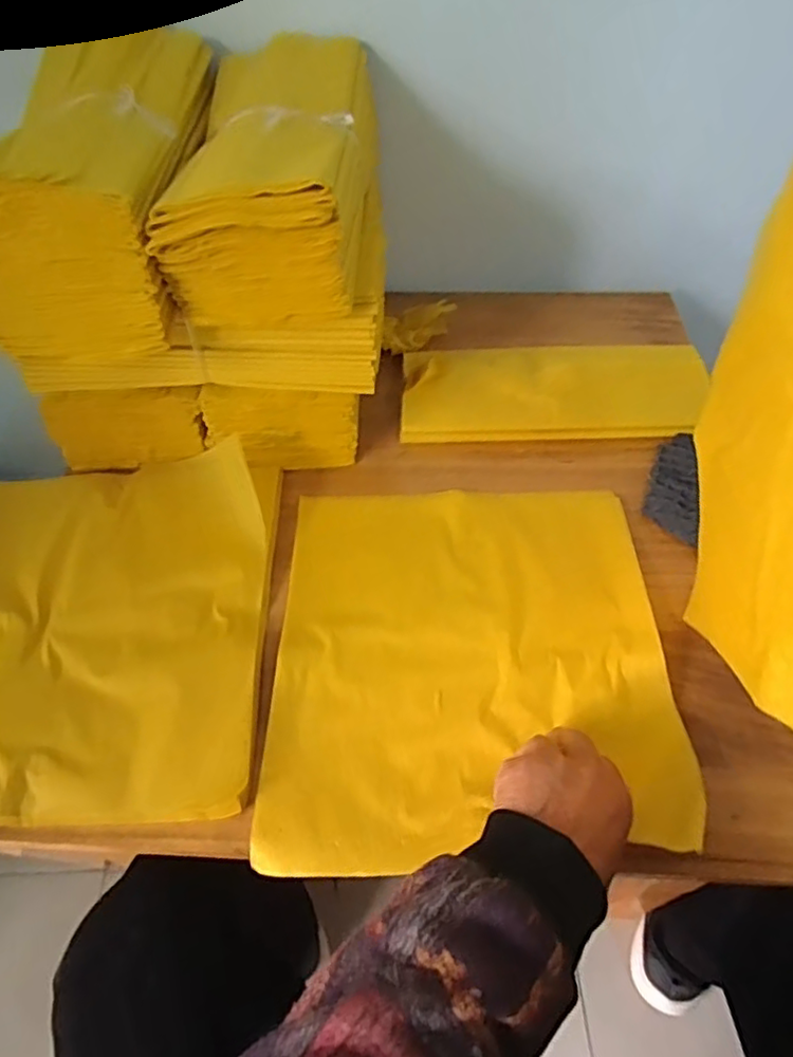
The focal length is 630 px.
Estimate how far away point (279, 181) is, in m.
0.500
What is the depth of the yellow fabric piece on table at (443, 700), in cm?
48.5
